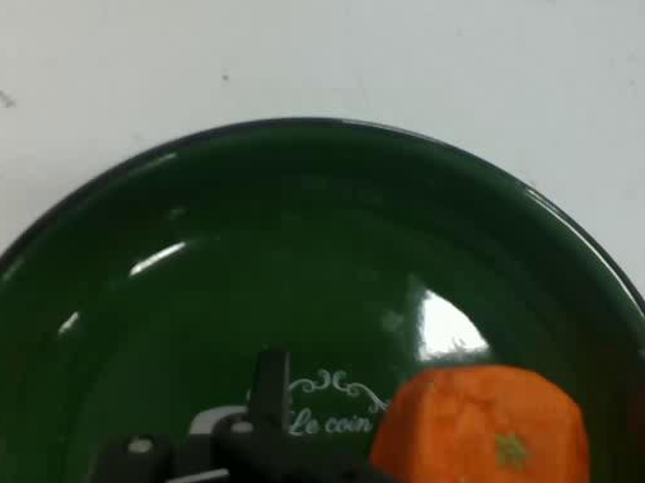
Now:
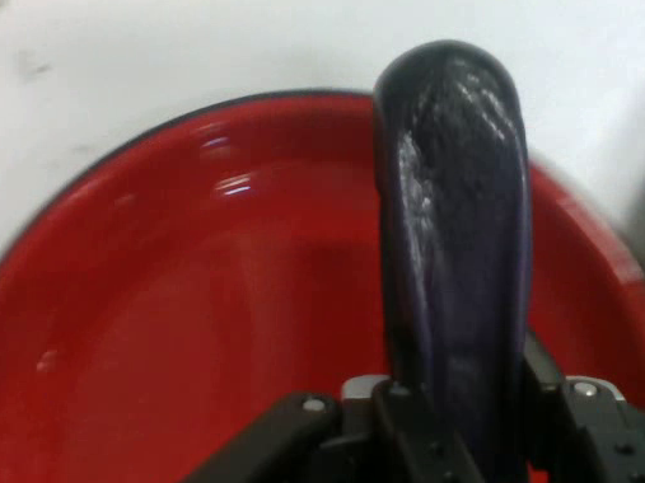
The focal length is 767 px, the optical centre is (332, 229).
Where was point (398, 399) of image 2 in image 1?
on the gripper
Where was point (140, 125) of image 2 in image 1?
out of view
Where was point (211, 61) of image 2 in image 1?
out of view
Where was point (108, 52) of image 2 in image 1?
out of view
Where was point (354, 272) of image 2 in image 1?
out of view
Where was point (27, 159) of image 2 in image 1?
out of view
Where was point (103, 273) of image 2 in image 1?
out of view
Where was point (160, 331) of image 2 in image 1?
out of view
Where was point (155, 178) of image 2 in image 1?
out of view
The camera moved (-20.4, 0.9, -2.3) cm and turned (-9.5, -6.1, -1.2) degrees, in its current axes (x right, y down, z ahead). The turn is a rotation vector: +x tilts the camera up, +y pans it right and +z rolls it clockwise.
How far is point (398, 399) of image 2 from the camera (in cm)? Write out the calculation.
Same point in image 1: it moves with the camera, so can't triangulate
Estimated depth ~ 13.3 cm
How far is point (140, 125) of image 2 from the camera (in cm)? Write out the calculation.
Same point in image 1: out of view, so can't triangulate
Estimated depth ~ 31.3 cm
